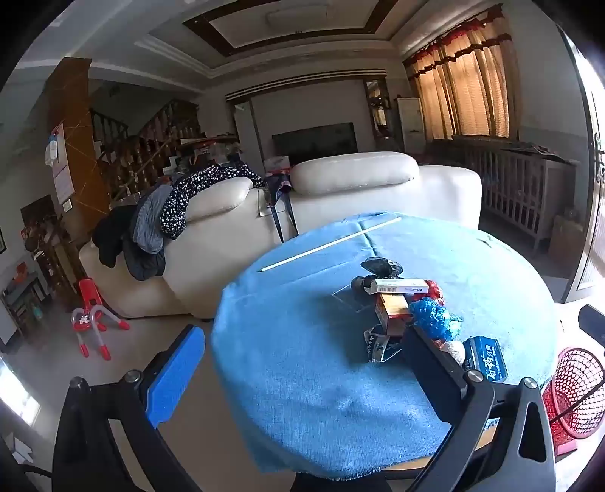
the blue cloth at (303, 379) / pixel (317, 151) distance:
481.9cm.
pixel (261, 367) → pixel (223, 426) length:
74.7cm.
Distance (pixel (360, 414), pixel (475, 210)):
106.5cm.
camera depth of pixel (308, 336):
43.1cm.
